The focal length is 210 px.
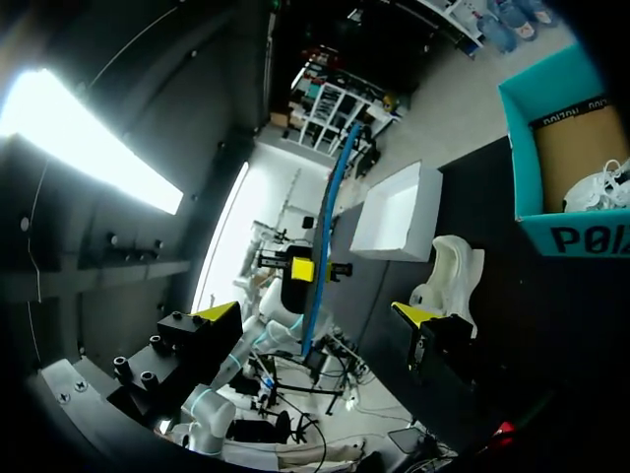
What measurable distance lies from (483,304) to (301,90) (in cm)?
522.9

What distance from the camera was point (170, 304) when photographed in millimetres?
4273

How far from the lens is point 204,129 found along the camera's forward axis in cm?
348.3

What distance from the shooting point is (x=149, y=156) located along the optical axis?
86.97 inches

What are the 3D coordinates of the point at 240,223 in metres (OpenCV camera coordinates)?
(-1.853, -0.226, 4.854)

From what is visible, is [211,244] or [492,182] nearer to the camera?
[492,182]

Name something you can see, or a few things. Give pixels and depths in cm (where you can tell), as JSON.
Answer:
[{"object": "insole", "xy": [331, 216]}, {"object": "lid", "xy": [394, 212], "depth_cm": 81.1}]

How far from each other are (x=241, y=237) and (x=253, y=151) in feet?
7.464

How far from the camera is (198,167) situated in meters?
3.981

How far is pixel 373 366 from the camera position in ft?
1.801

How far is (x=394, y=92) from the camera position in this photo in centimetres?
269.4

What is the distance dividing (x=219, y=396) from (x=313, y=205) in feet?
16.238

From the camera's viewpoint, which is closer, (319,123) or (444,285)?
(444,285)

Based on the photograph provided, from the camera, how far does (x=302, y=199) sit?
16.941 feet

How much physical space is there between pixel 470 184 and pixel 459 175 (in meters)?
0.061

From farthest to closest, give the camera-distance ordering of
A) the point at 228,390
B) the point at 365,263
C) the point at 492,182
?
the point at 228,390 → the point at 365,263 → the point at 492,182

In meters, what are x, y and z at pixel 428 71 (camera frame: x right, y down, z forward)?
(1.848, -2.658, 2.297)

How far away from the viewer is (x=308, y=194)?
5204 mm
